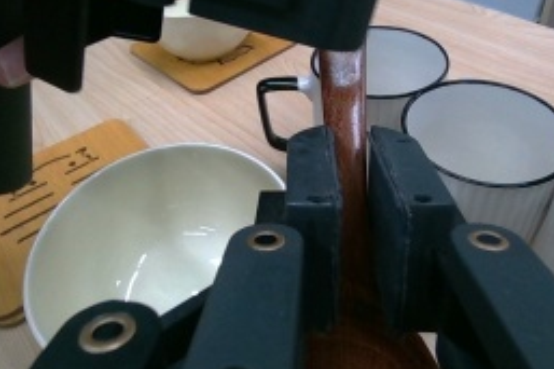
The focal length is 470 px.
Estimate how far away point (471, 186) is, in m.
0.217
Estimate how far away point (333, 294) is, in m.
0.077
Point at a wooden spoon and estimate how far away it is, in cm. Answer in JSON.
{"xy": [367, 359], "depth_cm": 8.1}
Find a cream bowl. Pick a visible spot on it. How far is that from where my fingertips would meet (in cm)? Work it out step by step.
Where the fingertips would meet: at (344, 163), depth ≈ 11.2 cm
Cream bowl: at (132, 238), depth ≈ 25.5 cm
Forward = object depth - fingertip depth = 25.5 - 11.2 = 14.3 cm
Right of the fingertips ≈ -10.4 cm
Down from the fingertips ≈ 5.0 cm
Distance = sqrt(forward^2 + right^2 + down^2) = sqrt(14.3^2 + (-10.4)^2 + 5.0^2) = 18.4 cm
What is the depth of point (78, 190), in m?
0.232
